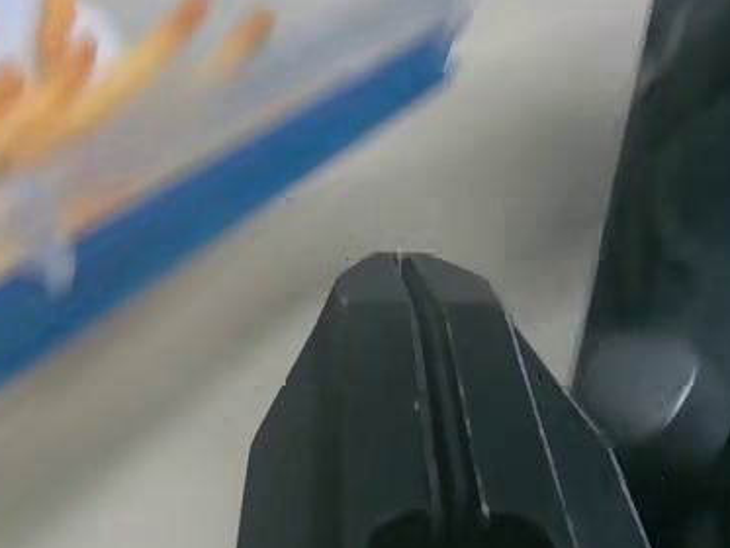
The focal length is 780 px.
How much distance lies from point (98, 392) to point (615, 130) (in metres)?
0.23

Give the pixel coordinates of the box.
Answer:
(16, 110)

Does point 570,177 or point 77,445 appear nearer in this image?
point 77,445

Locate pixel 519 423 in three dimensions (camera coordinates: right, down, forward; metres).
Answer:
(0.013, 0.013, 0.066)

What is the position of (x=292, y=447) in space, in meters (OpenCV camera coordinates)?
(-0.006, 0.014, 0.065)

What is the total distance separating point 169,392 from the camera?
18.4 cm

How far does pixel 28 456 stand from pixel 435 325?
0.13 m

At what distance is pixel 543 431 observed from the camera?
66 millimetres

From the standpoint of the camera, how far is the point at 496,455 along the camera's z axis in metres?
0.06

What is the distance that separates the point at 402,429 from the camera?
0.211 feet

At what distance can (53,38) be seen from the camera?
199mm

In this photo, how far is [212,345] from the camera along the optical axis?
0.627 ft

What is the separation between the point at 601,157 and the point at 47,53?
0.20 m

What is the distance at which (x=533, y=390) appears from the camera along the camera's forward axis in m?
0.07

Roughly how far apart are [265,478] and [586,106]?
0.915 ft

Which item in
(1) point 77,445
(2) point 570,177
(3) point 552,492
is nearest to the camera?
(3) point 552,492

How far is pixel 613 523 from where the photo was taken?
2.44 inches

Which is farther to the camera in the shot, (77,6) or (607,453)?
(77,6)
